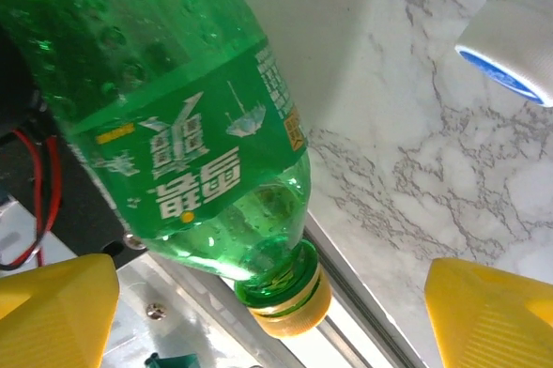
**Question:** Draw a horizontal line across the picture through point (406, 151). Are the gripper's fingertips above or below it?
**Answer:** below

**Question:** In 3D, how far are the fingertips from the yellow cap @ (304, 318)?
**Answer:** ~0.039 m

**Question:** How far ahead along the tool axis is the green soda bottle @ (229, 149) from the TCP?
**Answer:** ~0.006 m

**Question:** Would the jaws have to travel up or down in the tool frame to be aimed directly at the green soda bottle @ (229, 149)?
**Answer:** up

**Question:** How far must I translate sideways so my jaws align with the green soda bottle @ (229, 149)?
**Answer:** left by 0.010 m

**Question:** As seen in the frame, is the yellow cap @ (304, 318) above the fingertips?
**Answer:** no

